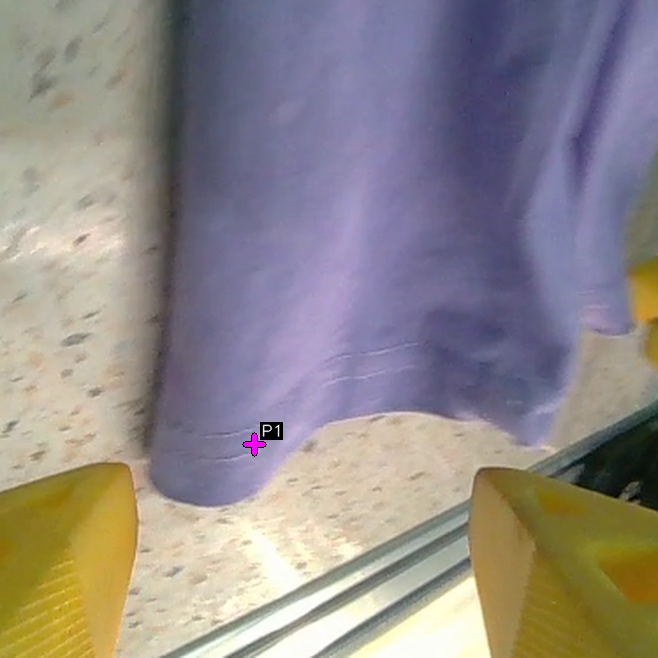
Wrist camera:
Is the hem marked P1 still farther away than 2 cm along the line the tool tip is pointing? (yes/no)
Yes.
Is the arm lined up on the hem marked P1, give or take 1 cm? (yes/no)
No.
